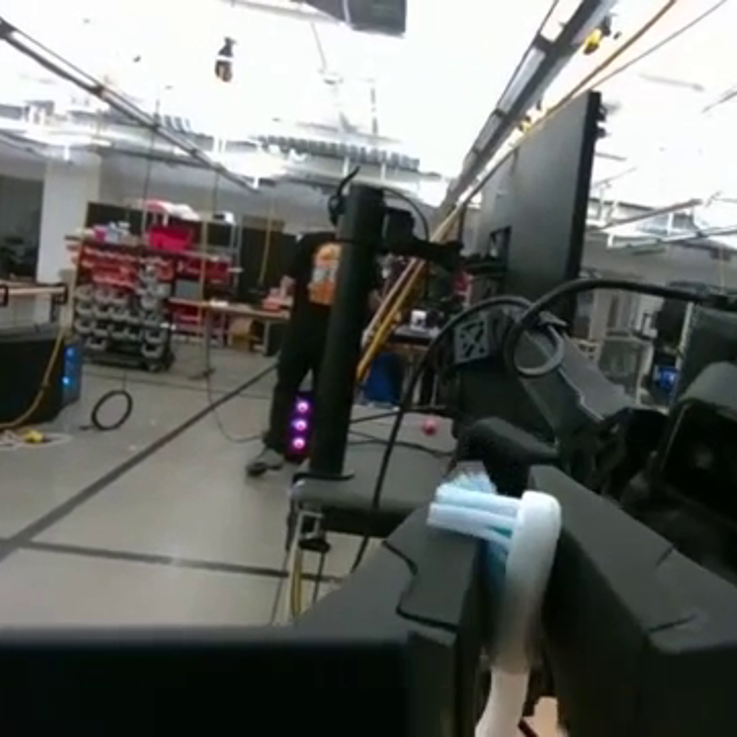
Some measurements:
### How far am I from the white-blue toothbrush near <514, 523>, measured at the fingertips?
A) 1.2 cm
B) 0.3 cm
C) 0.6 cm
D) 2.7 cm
D

